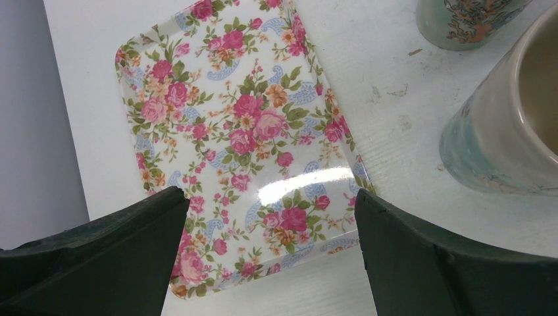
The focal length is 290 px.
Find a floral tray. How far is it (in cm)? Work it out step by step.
Location: (243, 138)
Edges: (139, 168), (337, 105)
Span in pixels = sqrt((337 - 139)^2 + (168 - 105)^2) = 208 px
True span: about 21.6 cm
Depth = focal length * true span / span in pixels = 290 * 21.6 / 208 = 30.1 cm
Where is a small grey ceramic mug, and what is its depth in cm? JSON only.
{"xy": [458, 23], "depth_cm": 21.6}
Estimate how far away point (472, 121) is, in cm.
15.8
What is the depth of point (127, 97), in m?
0.326
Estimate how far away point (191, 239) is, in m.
0.289
